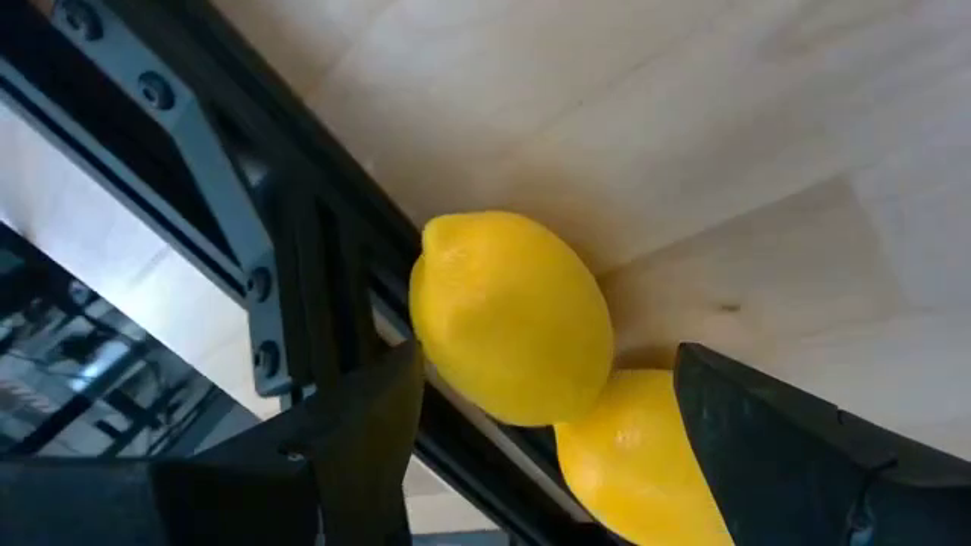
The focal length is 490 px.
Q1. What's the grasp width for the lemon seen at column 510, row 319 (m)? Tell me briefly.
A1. Roughly 0.053 metres.

